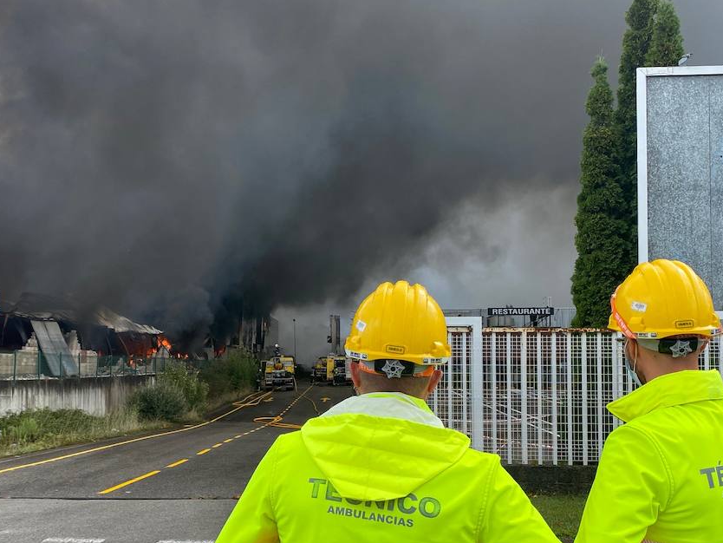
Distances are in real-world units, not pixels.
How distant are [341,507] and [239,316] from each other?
197ft

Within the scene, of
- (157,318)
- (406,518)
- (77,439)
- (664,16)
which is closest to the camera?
(406,518)

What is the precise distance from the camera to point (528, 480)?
910 cm

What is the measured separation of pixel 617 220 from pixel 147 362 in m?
25.2

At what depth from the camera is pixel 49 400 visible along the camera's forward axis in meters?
24.1

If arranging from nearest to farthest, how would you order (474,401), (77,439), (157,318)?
(474,401), (77,439), (157,318)

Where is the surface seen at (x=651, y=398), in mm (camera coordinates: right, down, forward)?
(774, 345, 2084)

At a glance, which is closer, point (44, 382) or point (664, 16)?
point (664, 16)

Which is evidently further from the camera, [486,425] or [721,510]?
[486,425]

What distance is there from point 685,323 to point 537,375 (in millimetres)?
7169

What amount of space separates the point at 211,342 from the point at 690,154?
160 feet

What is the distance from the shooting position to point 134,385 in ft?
106

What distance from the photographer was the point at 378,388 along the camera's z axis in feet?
6.37

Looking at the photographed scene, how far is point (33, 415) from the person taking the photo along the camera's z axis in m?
21.8

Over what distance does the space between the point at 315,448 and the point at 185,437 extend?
847 inches

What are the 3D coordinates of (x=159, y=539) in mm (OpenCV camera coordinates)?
(-2045, 2715, 7336)

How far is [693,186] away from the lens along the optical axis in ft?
37.1

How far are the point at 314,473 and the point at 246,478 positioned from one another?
10784 mm

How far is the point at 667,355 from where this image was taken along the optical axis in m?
2.17

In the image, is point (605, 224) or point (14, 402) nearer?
point (605, 224)

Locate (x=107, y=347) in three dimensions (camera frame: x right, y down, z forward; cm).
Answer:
(-1454, 434, 4205)

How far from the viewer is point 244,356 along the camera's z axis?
169 feet

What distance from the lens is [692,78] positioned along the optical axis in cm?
1150
